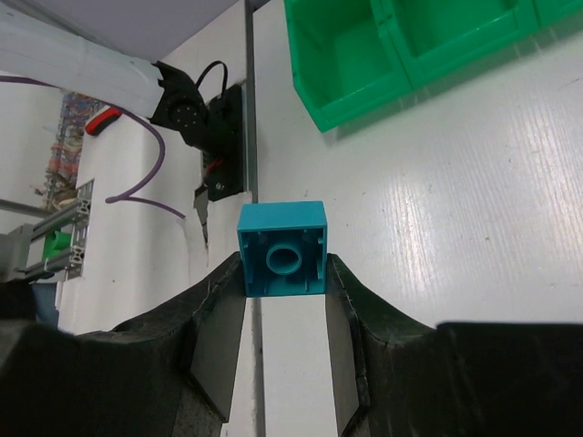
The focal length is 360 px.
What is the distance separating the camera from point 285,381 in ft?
1.385

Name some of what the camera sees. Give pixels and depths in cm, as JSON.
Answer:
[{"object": "teal lego", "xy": [282, 248], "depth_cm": 14.0}]

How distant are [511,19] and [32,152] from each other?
8.151 feet

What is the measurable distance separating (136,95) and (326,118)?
0.239 metres

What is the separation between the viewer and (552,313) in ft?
0.955

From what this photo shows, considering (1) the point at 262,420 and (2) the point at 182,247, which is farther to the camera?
(2) the point at 182,247

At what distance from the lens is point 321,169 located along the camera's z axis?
0.471 metres

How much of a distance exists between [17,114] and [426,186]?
2.558m

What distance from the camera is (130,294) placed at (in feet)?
2.186

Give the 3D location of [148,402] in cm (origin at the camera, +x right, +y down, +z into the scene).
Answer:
(-2.5, 3.1, 5.9)

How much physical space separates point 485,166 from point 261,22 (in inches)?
18.87

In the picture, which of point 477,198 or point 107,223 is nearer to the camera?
point 477,198

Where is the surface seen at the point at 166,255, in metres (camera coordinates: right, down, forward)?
(-0.236, 0.069, 0.635)

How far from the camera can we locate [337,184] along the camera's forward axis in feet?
1.475

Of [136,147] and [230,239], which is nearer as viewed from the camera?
[230,239]

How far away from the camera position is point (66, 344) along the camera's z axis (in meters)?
0.039

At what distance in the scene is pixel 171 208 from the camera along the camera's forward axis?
25.87 inches

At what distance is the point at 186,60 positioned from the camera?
73.9 cm
